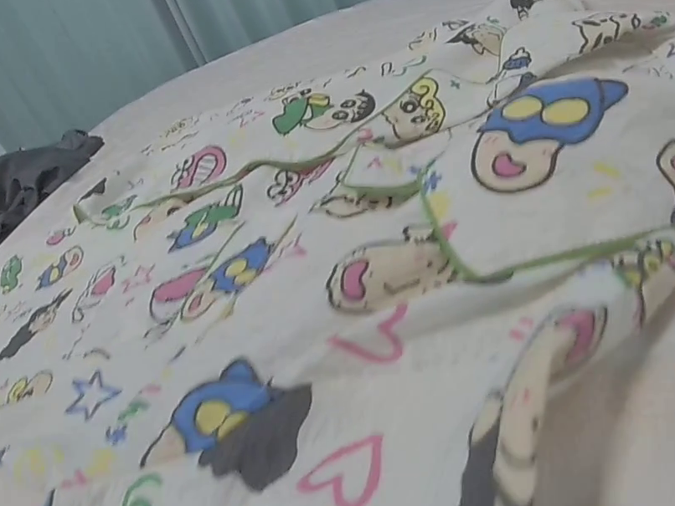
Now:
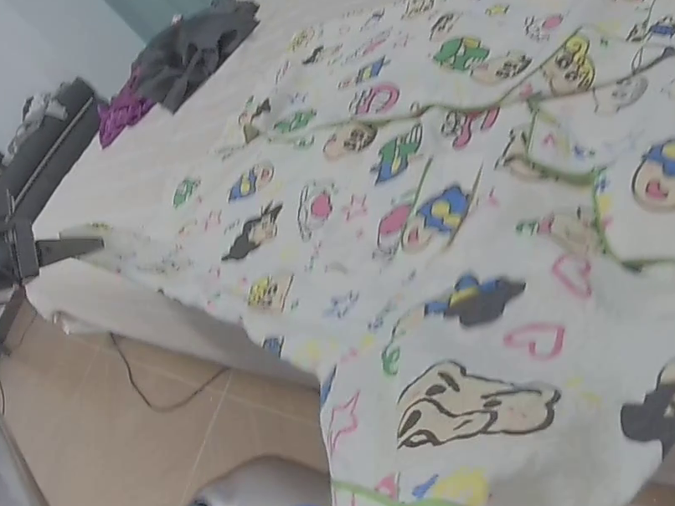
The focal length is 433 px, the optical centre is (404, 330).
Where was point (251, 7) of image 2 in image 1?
[97, 142]
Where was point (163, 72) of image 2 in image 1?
out of view
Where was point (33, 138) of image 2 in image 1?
out of view
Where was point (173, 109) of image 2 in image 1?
out of view
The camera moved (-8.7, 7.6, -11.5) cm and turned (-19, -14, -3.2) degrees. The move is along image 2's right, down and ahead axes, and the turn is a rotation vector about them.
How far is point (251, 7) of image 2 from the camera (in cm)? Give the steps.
Same point in image 1: (97, 142)
Lens distortion: too large to triangulate
Depth ≈ 82.1 cm
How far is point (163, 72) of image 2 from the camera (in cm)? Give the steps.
Same point in image 1: out of view, so can't triangulate
Depth ≈ 67.4 cm
